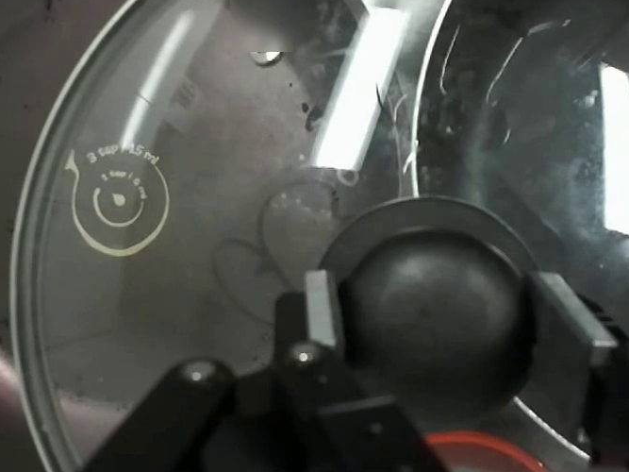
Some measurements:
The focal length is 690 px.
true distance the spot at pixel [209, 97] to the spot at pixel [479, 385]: 11.1 centimetres.
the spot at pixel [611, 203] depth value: 19.4 centimetres.
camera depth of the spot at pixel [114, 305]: 20.5 centimetres.
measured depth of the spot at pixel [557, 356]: 15.0 centimetres.
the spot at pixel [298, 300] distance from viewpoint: 15.3 centimetres.
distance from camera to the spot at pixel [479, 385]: 15.6 centimetres.
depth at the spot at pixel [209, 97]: 20.3 centimetres.
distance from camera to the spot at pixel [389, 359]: 15.7 centimetres.
